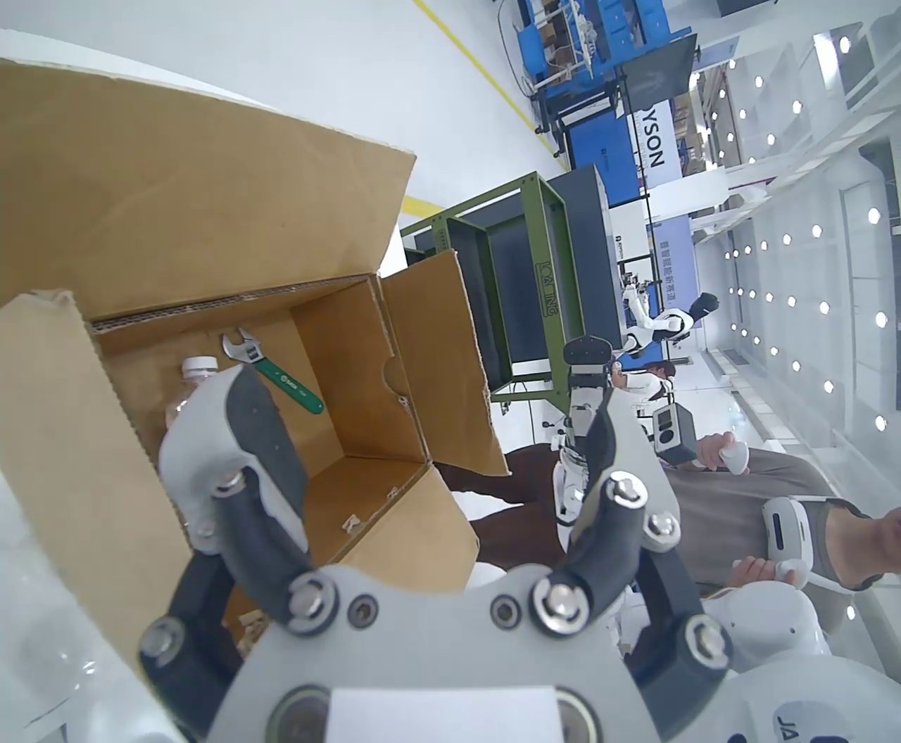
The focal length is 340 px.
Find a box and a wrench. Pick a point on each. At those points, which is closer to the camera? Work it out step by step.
Box: pixel (174, 196), depth: about 16.6 cm
Wrench: pixel (281, 375), depth: about 41.1 cm
Depths: 16.6 < 41.1
Answer: box
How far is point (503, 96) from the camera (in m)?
3.38
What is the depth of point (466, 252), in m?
1.31
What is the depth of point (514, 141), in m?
3.51
